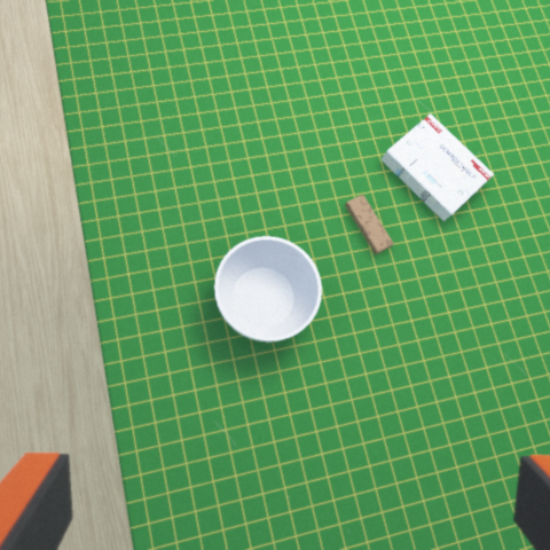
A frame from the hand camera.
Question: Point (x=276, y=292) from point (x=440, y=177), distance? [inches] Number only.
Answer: 7

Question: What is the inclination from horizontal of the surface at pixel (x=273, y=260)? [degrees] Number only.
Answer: 51

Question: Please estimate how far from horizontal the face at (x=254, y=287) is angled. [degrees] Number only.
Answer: 0

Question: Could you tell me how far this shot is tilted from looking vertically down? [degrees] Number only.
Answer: 19

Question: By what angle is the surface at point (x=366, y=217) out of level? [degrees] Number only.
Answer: 1

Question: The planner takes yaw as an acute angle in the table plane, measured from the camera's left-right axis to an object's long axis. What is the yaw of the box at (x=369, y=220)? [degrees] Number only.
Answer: 61

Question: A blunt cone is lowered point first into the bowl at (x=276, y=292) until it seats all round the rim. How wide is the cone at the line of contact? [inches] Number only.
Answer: 3

